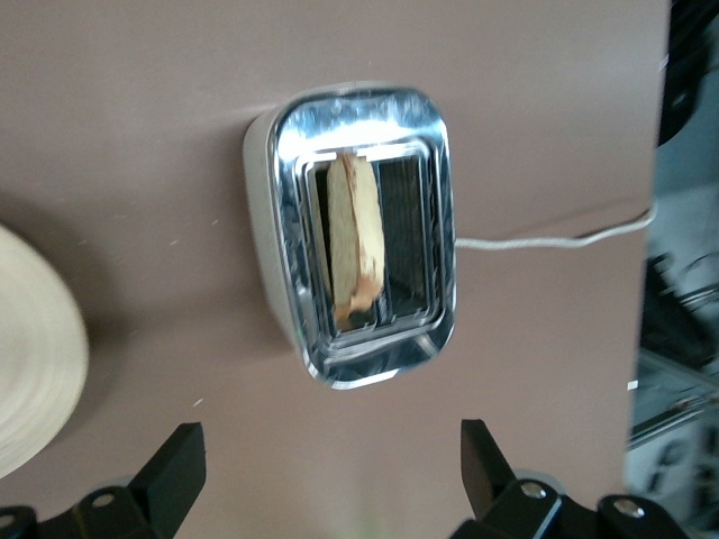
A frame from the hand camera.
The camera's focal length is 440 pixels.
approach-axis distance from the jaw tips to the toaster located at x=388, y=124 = 7.3 inches.
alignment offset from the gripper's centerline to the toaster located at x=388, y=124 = 1.3 inches right and 6.0 inches up.
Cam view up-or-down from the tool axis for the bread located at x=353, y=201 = Up.
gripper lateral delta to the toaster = 1.3 inches right.
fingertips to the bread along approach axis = 5.6 inches.
